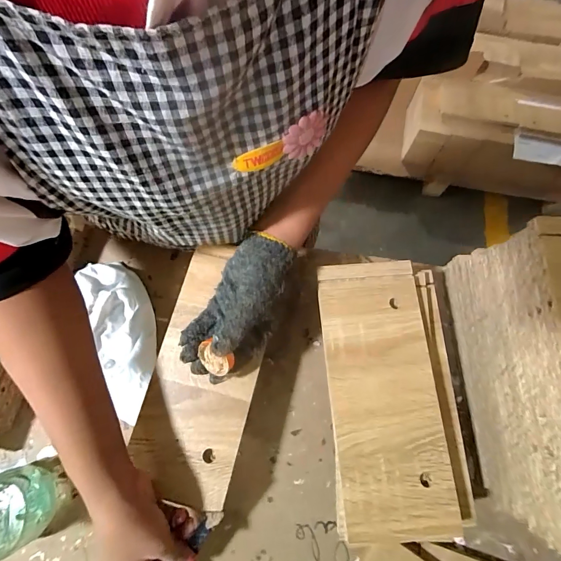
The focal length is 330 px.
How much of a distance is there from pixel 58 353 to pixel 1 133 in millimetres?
199

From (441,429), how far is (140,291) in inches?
16.60

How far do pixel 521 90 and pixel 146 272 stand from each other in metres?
1.649

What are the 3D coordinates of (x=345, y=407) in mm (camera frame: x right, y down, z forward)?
(72, 141, 369)

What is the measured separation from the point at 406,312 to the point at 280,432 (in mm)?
229

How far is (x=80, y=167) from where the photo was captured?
0.217 metres

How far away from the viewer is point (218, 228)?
325 mm

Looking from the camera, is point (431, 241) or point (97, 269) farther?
point (431, 241)

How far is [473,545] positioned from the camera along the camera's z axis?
413mm

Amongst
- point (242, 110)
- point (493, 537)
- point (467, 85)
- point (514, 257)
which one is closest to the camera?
point (242, 110)

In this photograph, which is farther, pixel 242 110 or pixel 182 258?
pixel 182 258

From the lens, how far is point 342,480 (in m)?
0.353

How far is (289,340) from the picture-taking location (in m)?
0.482

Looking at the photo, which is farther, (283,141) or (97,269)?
(97,269)

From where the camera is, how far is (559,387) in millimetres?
293

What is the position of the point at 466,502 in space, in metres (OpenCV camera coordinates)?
(0.208, 0.248, 0.371)

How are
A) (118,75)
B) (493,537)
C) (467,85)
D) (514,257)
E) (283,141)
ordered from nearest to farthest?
(118,75) < (283,141) < (514,257) < (493,537) < (467,85)

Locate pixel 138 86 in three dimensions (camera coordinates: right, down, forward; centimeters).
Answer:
(-7.5, -10.3, 17.6)

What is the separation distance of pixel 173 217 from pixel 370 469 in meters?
0.325

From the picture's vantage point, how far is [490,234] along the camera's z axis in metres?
1.488

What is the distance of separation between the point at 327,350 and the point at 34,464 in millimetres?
405

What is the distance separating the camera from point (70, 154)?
20.8cm

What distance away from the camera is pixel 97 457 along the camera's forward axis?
30.2cm
